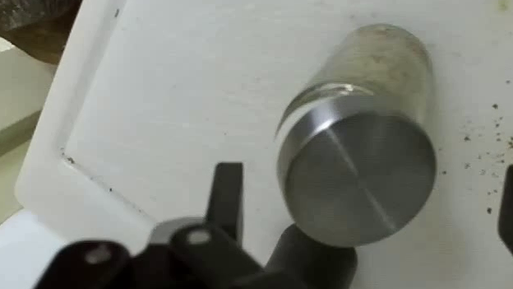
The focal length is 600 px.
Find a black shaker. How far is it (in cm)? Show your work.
Position in the image: (314, 262)
Opposite edges: (276, 246), (350, 283)
Size in the image = √((350 − 276)² + (283 − 246)²) = 83 px
Real size ≈ 3.8 cm
Depth = focal length × real size ÷ size in the image = 600 × 3.8 ÷ 83 = 27.5 cm
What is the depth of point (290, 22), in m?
0.260
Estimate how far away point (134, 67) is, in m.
0.299
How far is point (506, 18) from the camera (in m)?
0.230
